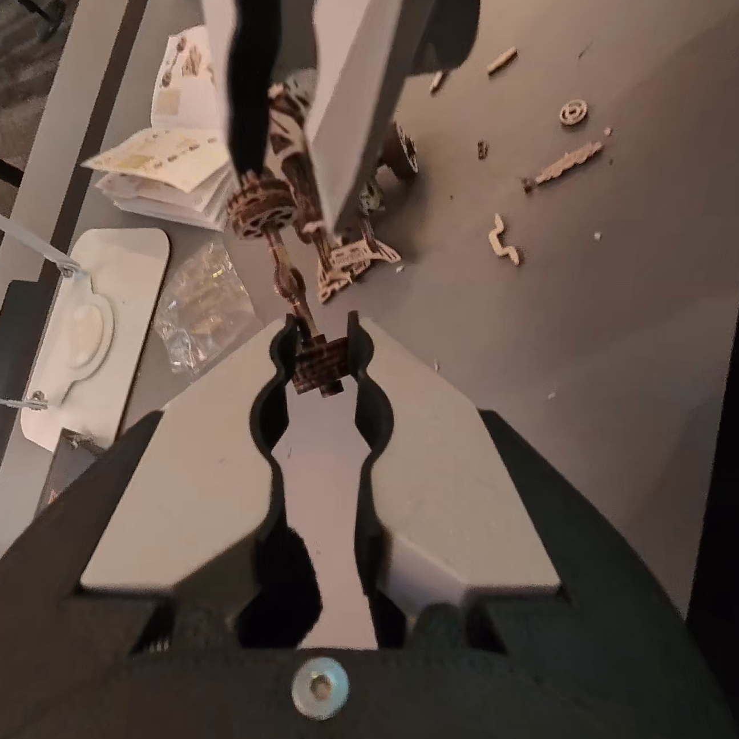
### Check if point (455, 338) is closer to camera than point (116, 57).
Yep.

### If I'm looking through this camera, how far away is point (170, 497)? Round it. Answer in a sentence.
Its depth is about 7 cm.

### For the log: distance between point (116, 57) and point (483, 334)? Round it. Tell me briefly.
Roughly 57 cm.

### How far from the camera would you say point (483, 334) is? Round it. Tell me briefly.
26 cm from the camera.

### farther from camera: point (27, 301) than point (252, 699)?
Yep.

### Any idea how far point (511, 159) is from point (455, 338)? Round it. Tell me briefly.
Approximately 11 cm.

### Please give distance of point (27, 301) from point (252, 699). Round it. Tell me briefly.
Just about 61 cm.

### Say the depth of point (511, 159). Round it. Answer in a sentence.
It's roughly 27 cm from the lens.

